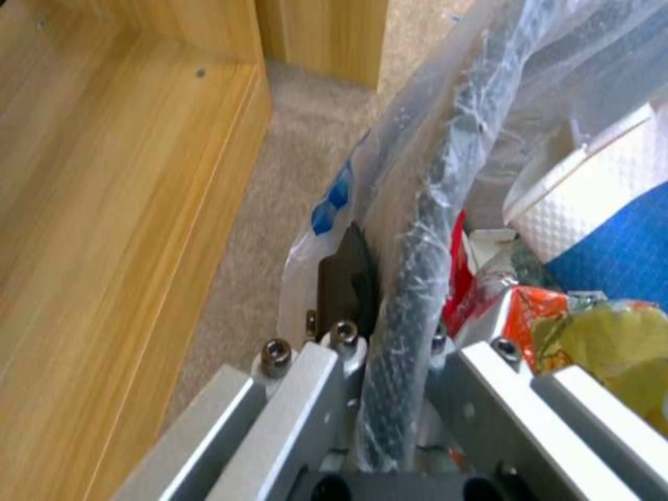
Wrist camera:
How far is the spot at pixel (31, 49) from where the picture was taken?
around 46 centimetres

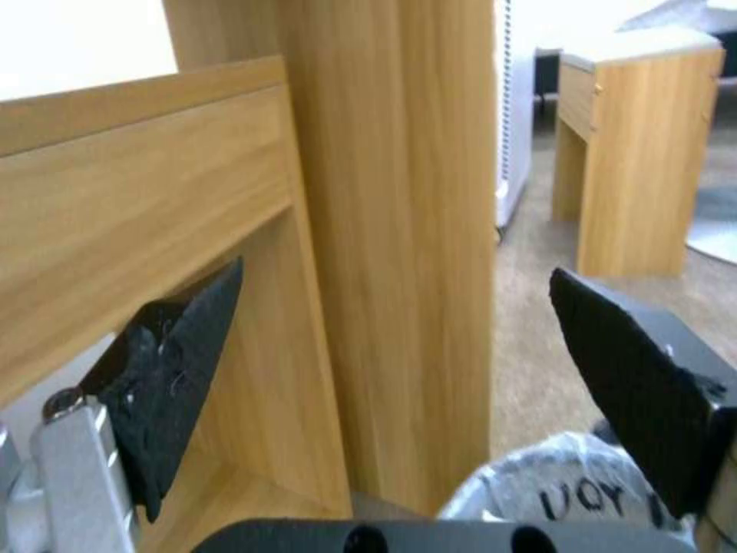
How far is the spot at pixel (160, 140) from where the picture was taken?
around 23 centimetres

